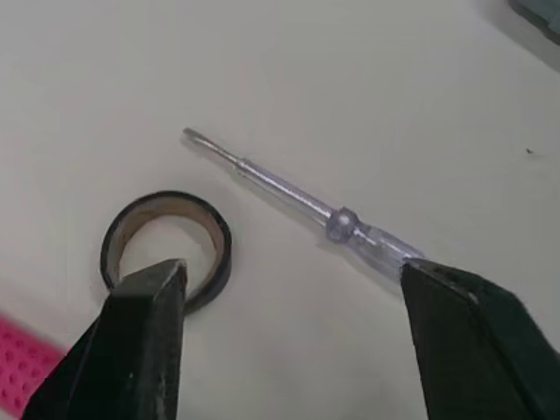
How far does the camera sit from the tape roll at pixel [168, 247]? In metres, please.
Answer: 0.184 m
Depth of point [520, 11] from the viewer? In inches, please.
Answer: 9.4 in
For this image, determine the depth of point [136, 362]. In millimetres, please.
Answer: 67 mm
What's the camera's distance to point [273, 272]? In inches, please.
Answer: 7.2 in
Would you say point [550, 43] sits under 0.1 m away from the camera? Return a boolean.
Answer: false
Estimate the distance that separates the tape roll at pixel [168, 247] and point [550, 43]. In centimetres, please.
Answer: 17.7 cm
